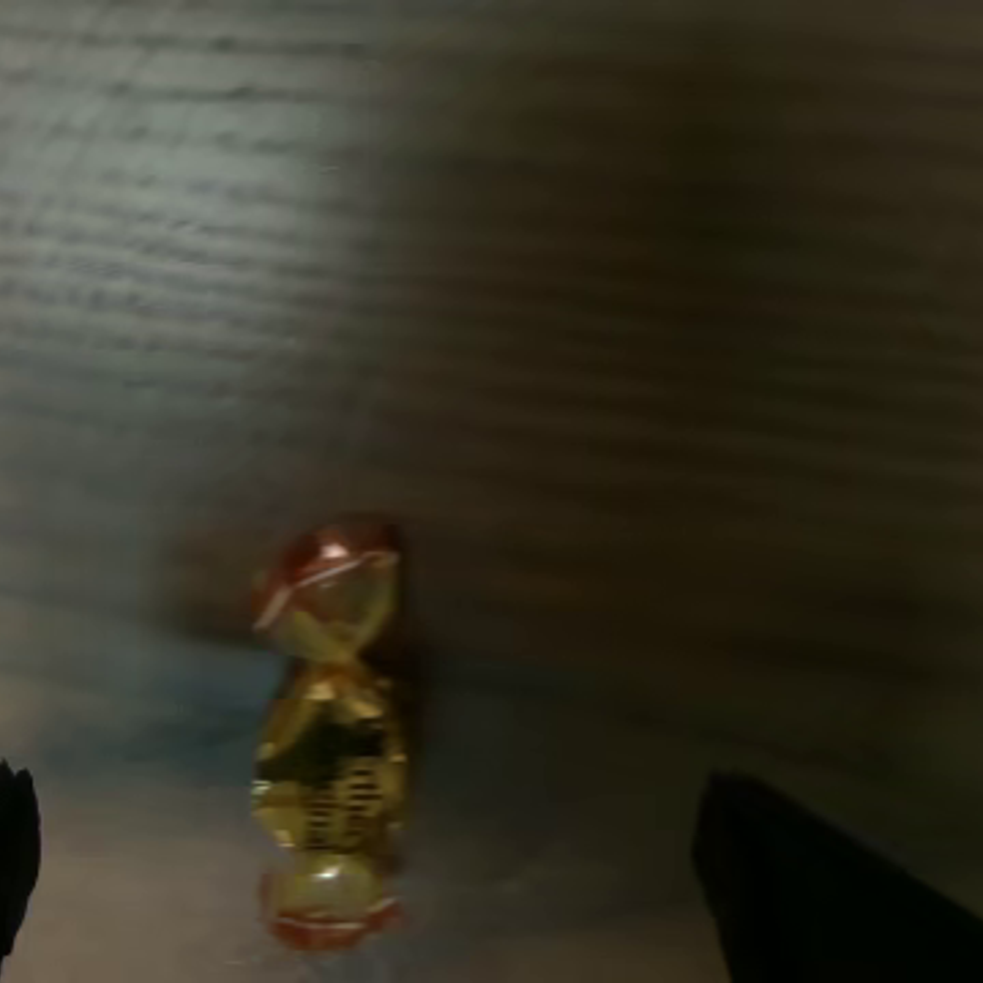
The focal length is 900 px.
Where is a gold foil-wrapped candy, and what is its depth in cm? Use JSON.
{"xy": [331, 744], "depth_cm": 11.4}
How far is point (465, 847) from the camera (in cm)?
12.8
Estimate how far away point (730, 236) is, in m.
0.103
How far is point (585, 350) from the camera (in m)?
0.108
